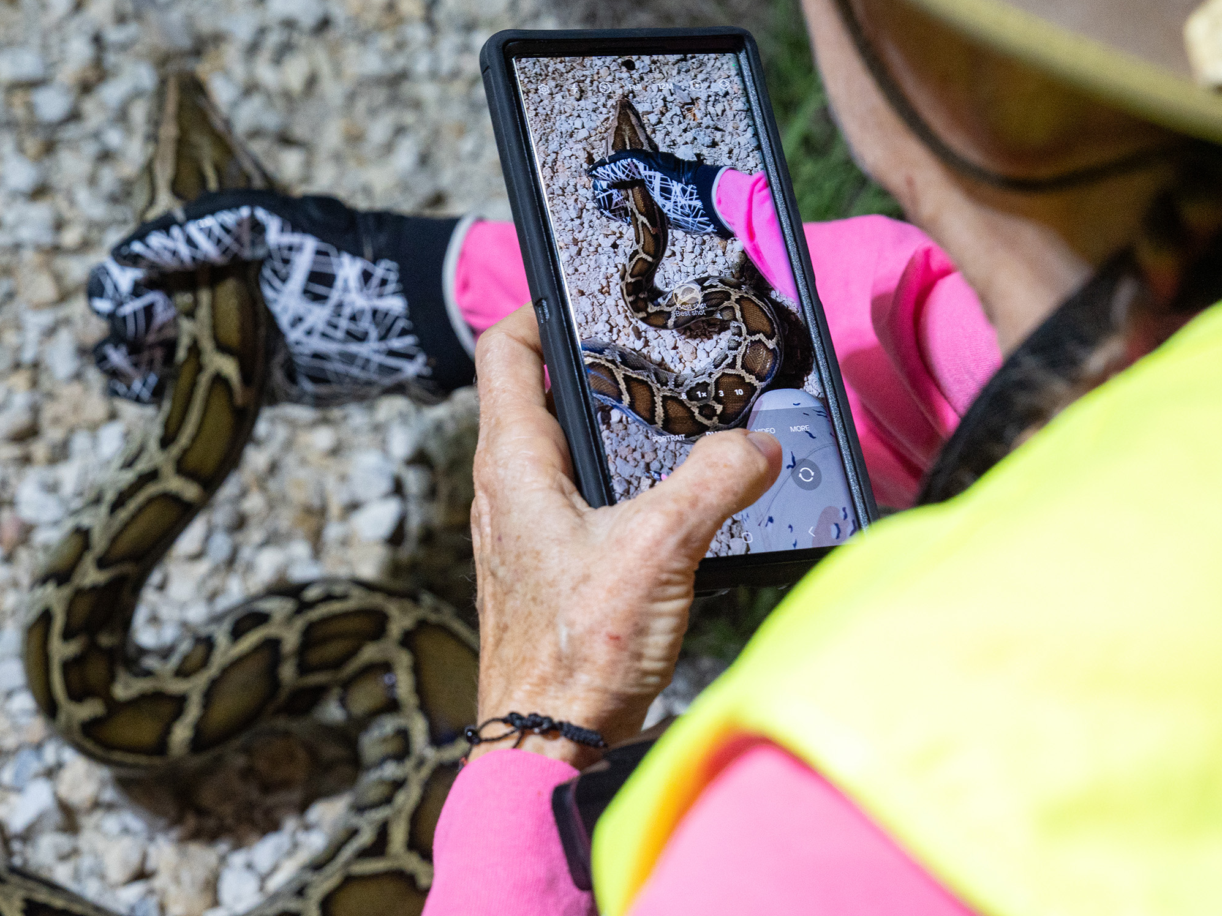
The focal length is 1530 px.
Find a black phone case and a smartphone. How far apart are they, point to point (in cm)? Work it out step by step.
Black phone case: pixel (557, 298), depth ≈ 43.5 cm
Smartphone: pixel (672, 287), depth ≈ 44.8 cm
Difference across the image ≈ 3.5 cm
Depth difference = 44.8 - 43.5 = 1.3 cm
Distance = √(difference across the image² + depth difference²) = √(3.5² + 1.3²) = 3.7 cm
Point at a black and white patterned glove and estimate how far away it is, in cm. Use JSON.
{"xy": [307, 289], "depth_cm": 66.6}
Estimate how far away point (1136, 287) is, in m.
0.295
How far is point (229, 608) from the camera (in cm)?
70.2
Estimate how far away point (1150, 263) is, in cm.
29.2
